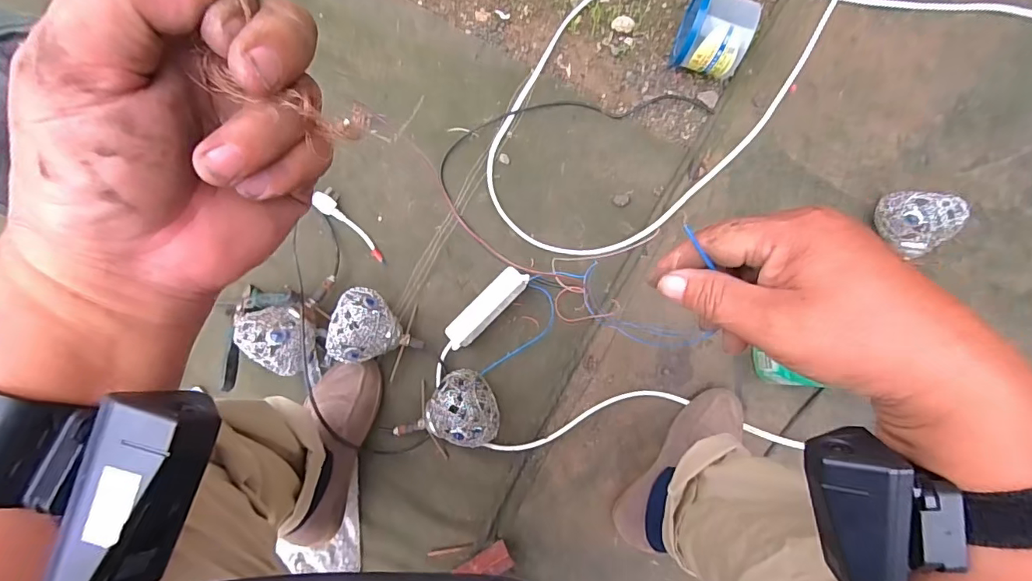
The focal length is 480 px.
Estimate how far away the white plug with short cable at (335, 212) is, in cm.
74.5
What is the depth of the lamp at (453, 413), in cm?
67.5
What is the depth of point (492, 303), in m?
0.702
